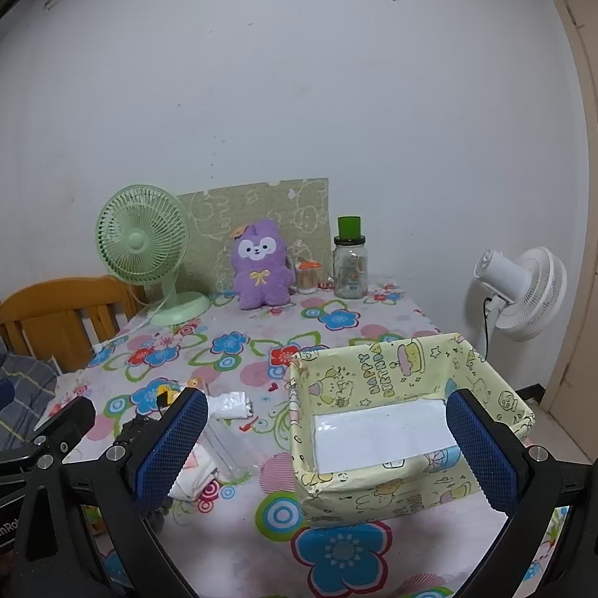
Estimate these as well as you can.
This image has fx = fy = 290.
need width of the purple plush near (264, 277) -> 12.5 centimeters
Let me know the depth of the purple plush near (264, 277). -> 64.7 centimeters
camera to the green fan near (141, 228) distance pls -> 47.6 centimeters
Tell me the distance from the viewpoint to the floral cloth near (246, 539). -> 19.3 centimeters
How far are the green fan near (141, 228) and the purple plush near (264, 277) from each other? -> 29.7 centimeters
